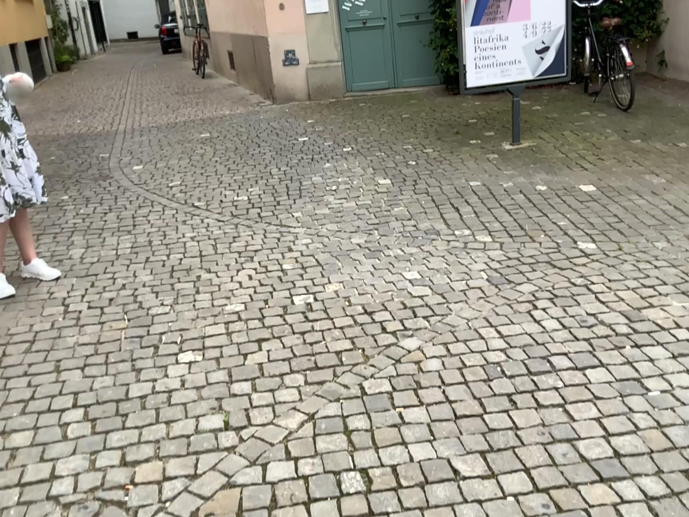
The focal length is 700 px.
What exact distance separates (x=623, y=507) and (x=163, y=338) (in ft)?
6.93

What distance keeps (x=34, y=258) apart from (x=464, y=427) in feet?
9.27

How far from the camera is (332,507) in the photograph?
2165mm

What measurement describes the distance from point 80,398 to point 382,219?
257cm

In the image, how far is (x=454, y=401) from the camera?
269 cm

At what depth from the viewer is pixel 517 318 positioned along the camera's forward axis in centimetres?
331

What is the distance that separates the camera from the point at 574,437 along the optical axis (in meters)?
2.43

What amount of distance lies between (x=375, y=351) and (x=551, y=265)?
1360mm

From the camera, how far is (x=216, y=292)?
3807 mm

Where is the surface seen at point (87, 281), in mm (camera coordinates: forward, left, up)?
(4049, 1471, -135)

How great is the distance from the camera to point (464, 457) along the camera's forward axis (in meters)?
2.36

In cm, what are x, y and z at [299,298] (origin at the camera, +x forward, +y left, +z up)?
(367, 23, -21)

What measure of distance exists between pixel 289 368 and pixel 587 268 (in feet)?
6.02

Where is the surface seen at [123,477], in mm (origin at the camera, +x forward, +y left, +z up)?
(2360, 733, -728)

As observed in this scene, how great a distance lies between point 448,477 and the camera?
227 centimetres

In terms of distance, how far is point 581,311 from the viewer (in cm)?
334

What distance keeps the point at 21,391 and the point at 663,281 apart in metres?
3.10

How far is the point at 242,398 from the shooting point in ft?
9.17
